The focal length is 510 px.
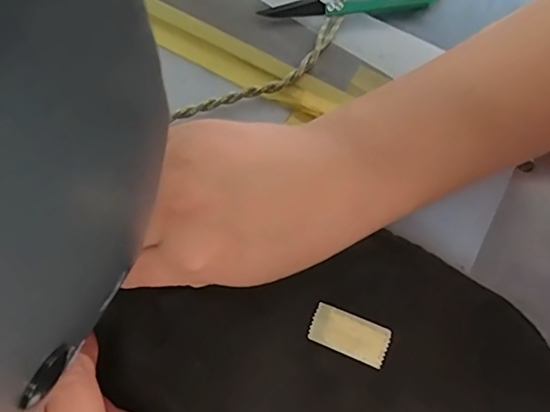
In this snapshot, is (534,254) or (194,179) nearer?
(194,179)

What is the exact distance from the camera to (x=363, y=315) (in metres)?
0.24

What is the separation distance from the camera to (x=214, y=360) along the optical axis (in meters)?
0.23

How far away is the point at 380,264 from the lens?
0.805 ft

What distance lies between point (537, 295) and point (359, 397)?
20.5cm

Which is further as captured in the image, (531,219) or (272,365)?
(531,219)

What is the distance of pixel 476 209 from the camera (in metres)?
0.26

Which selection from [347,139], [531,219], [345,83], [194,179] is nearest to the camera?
[194,179]

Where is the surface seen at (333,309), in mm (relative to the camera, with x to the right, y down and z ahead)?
(28, 49, 241)

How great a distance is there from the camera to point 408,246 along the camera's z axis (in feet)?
0.82

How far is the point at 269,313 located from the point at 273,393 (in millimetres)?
36

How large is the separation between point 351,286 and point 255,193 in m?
0.08

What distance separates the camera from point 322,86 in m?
0.28

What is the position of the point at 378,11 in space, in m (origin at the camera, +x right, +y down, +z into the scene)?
(0.062, -0.116, 0.305)

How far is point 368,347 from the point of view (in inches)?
9.18

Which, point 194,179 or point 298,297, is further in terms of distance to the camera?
point 298,297

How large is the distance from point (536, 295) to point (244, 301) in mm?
240

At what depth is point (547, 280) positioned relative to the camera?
0.36 metres

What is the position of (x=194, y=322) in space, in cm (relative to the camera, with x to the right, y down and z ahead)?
(-3.7, 5.4, 23.1)

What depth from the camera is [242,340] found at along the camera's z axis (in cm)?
23.0

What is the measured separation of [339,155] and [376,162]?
0.63 inches

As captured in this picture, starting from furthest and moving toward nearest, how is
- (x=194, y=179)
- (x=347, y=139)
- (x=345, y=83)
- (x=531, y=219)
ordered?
1. (x=531, y=219)
2. (x=345, y=83)
3. (x=347, y=139)
4. (x=194, y=179)
